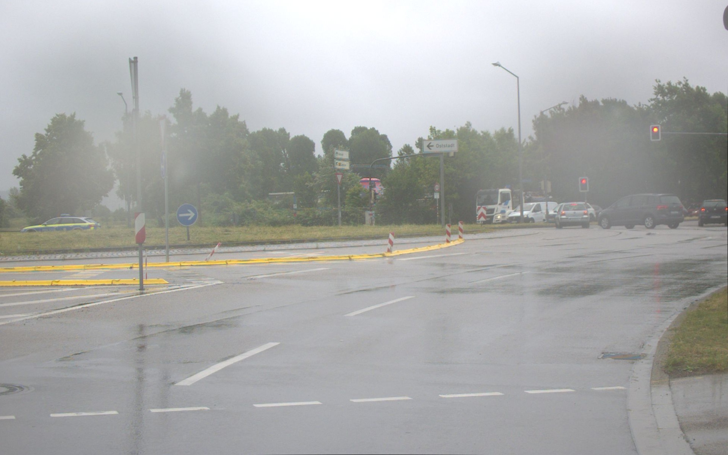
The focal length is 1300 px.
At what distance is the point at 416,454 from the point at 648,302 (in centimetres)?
1060

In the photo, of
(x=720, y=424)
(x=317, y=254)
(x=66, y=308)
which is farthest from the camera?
(x=317, y=254)

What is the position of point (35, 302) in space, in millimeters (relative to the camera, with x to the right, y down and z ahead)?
(-4647, 1126, 18507)

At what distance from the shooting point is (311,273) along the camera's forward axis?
24.3 metres

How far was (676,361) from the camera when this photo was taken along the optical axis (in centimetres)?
1140

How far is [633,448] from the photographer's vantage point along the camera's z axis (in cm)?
806

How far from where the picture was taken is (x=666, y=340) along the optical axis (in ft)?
45.5

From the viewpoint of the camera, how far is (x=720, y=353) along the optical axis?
37.9 ft

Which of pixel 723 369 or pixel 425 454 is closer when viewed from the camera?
pixel 425 454

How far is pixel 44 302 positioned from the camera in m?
18.5

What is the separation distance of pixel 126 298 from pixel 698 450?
40.3 ft

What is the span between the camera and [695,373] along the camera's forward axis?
10.9m

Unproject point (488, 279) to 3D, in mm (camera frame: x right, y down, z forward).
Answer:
(4446, 1970, 45393)

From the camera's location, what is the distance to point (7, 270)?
2618 centimetres

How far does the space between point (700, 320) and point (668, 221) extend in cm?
4648

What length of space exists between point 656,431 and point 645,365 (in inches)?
135

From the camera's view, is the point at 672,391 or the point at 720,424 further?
the point at 672,391

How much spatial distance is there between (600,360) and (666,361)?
1.00m

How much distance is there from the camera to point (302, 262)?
2823 centimetres

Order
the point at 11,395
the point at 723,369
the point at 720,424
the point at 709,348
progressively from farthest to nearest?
the point at 709,348 > the point at 723,369 > the point at 11,395 > the point at 720,424

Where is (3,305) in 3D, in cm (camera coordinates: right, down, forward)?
(-497, 113, 1801)

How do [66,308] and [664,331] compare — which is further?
[66,308]

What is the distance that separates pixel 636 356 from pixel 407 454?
5.41 m
